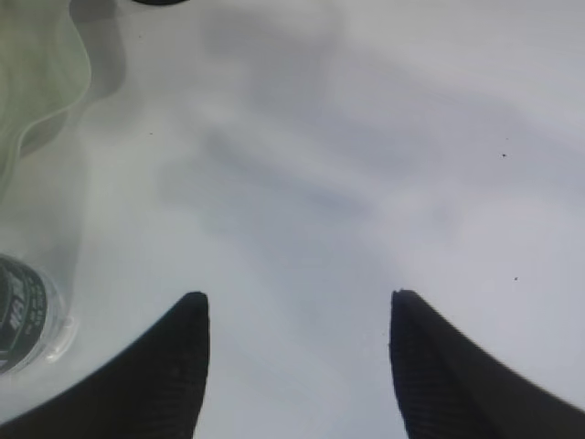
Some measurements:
- How far laterally do the gripper fingers have to travel to be aligned with the light green ruffled plate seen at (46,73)? Reply in plain English.
- 156mm to the left, more or less.
- I want to know how far the light green ruffled plate is from the camera. Reply in plain English.
- Roughly 280mm.
